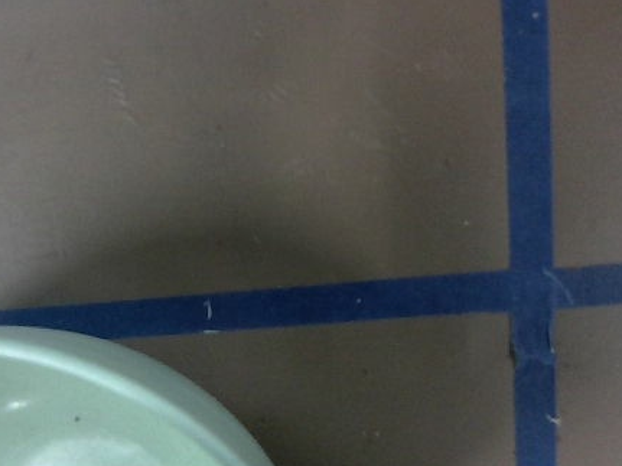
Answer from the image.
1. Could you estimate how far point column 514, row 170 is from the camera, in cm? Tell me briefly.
Maybe 16.0 cm.
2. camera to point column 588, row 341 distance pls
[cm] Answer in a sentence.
Point column 588, row 341 sits about 16.5 cm away.
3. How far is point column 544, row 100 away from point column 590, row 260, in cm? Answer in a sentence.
I get 3.9 cm.
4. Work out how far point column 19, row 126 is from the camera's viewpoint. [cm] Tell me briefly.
Roughly 16.2 cm from the viewpoint.
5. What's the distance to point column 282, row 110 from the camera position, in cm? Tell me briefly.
Roughly 16.0 cm.
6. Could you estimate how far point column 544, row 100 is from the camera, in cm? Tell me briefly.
15.7 cm or so.
